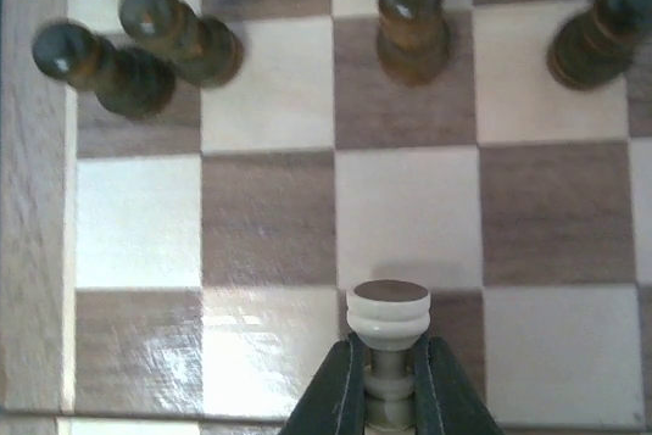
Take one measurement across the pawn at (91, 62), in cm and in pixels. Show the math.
Physical size ≈ 2.8 cm
Edge pixels: (36, 35), (168, 101)
Apparent size = √((168 - 36)² + (101 - 35)²) = 148 px
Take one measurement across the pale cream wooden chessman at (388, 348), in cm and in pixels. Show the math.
Physical size ≈ 2.8 cm
Edge pixels: (388, 279), (388, 429)
Apparent size = 429 - 279 = 150 px
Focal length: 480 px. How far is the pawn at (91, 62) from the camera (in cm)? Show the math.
Distance = focal length · physical size / apparent size = 480 · 2.8 / 148 = 9.1 cm
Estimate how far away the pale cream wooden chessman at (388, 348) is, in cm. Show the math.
Distance = focal length · physical size / apparent size = 480 · 2.8 / 150 = 9.0 cm
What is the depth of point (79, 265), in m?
0.109
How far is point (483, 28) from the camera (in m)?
0.102
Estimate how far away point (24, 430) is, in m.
0.108
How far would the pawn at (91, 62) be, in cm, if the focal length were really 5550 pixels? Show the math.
Distance = focal length · physical size / apparent size = 5550 · 2.8 / 148 = 105.0 cm
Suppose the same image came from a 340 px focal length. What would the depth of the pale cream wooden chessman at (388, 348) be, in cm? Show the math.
Distance = focal length · physical size / apparent size = 340 · 2.8 / 150 = 6.3 cm
